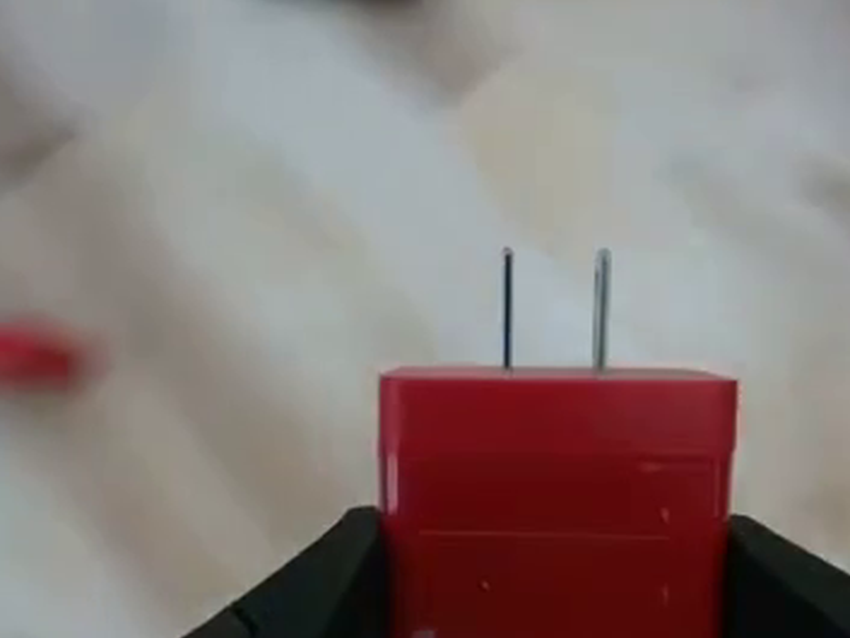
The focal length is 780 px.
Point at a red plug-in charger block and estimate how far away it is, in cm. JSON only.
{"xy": [555, 468], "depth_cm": 9.5}
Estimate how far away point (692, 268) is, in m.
0.249
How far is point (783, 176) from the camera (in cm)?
24.8
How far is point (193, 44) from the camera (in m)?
0.277
